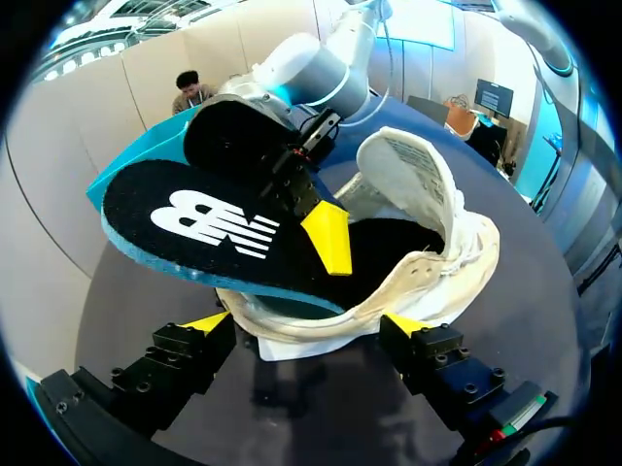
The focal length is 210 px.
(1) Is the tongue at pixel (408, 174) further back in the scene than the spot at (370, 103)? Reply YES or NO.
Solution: NO.
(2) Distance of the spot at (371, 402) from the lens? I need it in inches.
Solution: That's 5.1 in.
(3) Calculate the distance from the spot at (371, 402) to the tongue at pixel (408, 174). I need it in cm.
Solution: Straight line: 18.1 cm.
